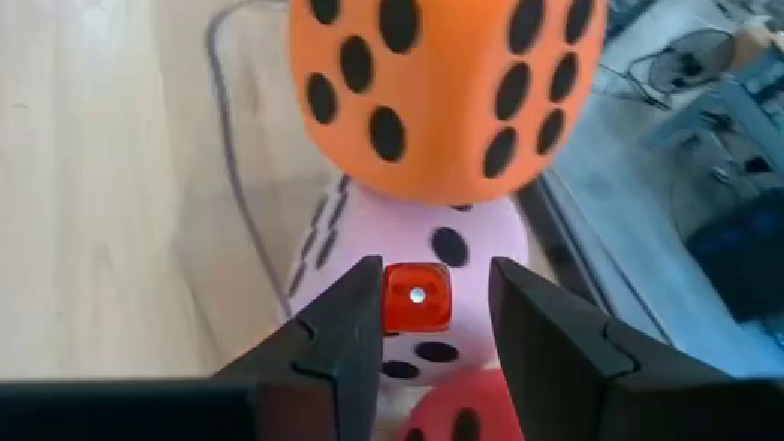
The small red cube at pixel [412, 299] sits 12 millimetres from the gripper's fingertips.
